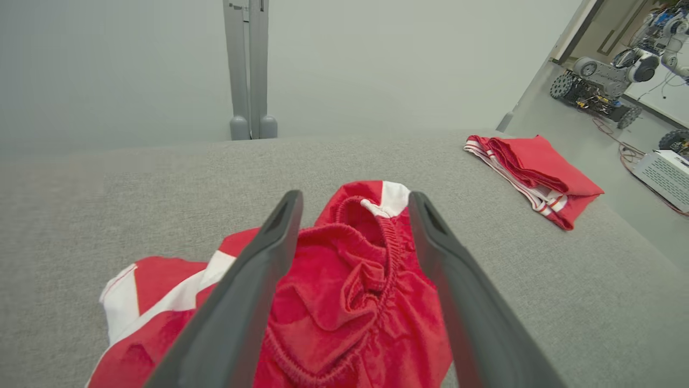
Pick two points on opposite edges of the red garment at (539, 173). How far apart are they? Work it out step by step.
Real span ≈ 16.8 cm
Opposite edges: (497, 137), (582, 210)
Apparent span = √((582 - 497)² + (210 - 137)²) = 112 px
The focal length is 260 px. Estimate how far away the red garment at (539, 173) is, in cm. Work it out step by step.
Distance from the camera = focal length · real span / apparent span = 260 · 16.8 / 112 = 39.0 cm
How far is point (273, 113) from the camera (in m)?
0.65
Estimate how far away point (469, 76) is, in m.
0.81
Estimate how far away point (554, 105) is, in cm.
209.1
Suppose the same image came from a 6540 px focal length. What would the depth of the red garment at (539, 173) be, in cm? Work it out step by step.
Distance from the camera = focal length · real span / apparent span = 6540 · 16.8 / 112 = 981.0 cm
